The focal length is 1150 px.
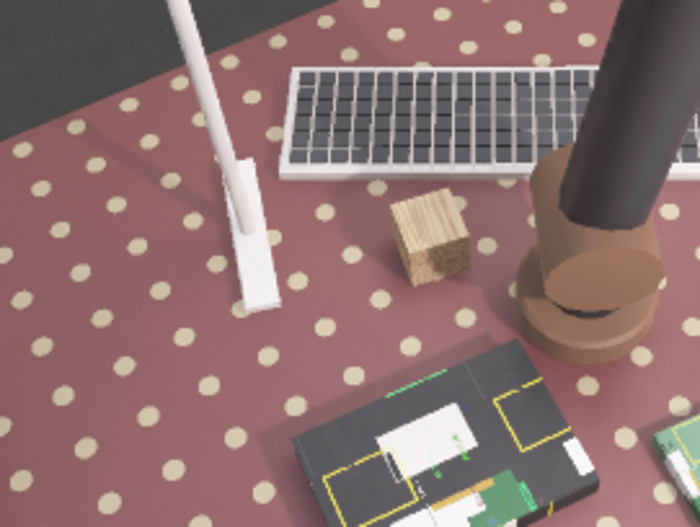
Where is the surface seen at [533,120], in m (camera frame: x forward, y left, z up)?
(1.071, -0.173, 0.135)

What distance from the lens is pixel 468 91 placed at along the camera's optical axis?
1093 millimetres

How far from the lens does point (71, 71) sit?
2.070m

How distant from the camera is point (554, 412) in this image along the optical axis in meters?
0.898

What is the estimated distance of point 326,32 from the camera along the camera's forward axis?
46.28 inches

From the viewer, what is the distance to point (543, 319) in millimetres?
932

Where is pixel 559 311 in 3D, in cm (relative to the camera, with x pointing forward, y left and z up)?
(93.4, -17.2, -3.9)

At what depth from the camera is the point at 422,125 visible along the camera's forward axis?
1076mm

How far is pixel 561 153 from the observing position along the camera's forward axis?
2.846 feet

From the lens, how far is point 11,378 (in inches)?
39.18

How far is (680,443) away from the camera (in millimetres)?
880
